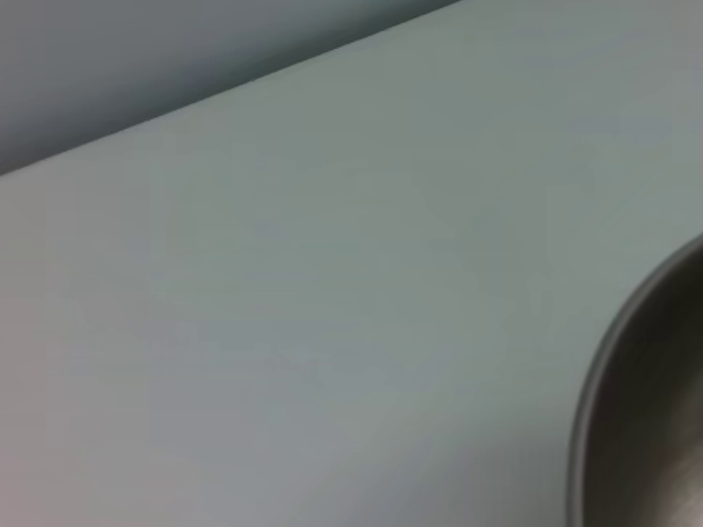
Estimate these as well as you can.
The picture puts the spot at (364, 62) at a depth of 39.9 cm.
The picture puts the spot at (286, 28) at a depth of 39.7 cm.
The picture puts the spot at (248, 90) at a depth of 38.4 cm.
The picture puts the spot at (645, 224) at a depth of 35.5 cm.
